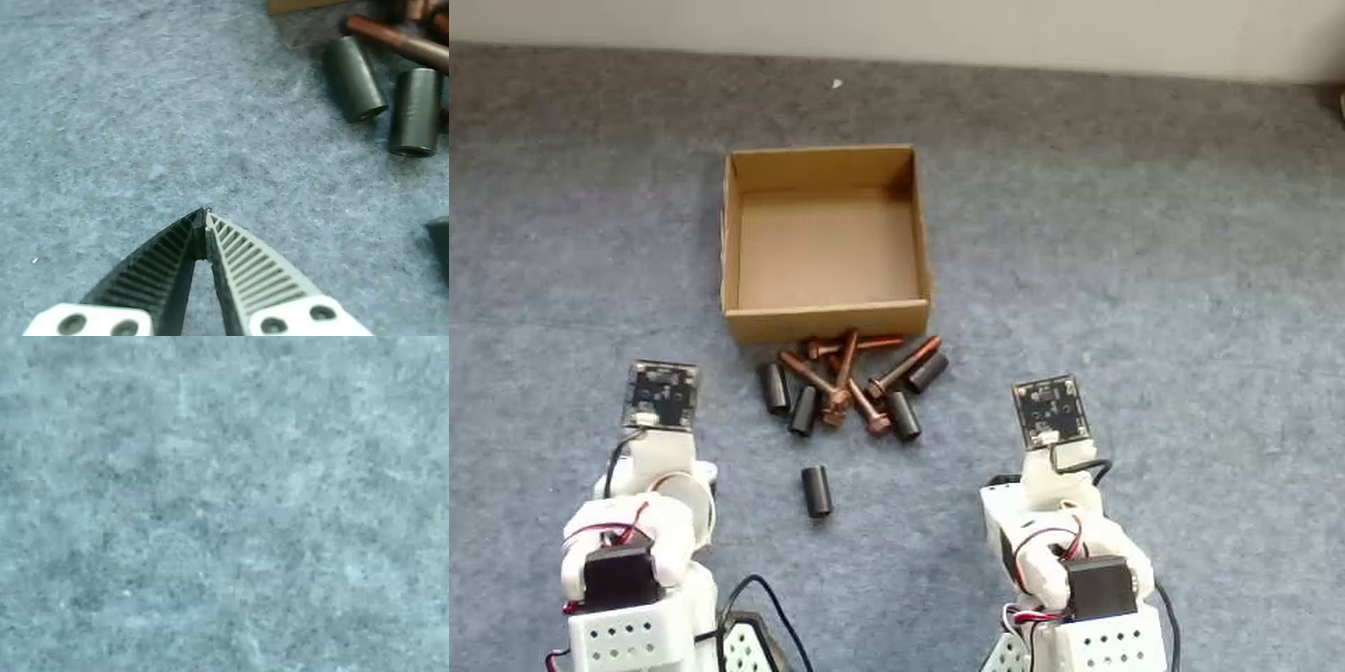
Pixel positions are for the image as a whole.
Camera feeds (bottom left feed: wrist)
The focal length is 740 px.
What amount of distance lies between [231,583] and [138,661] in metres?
0.022

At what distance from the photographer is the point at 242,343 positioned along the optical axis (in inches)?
5.90

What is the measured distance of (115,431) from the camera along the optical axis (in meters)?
0.146

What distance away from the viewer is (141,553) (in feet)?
0.462

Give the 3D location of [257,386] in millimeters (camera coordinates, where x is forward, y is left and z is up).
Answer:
(148, -6, 23)

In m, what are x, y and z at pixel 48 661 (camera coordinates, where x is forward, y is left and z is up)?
(0.136, 0.032, -0.029)

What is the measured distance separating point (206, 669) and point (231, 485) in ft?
0.116

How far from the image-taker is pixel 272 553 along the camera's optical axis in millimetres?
141

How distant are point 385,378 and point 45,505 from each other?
0.070 metres

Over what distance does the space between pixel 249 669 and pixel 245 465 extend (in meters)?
0.039

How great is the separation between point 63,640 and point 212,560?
0.103 ft

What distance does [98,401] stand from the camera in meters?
0.147

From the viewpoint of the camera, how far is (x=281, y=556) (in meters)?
0.141

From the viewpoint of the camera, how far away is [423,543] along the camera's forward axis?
0.141m

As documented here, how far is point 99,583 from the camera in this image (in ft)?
0.458

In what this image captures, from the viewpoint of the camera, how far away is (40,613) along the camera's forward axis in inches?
5.45

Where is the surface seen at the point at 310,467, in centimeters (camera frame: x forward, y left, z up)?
(14.4, -1.7, 0.7)
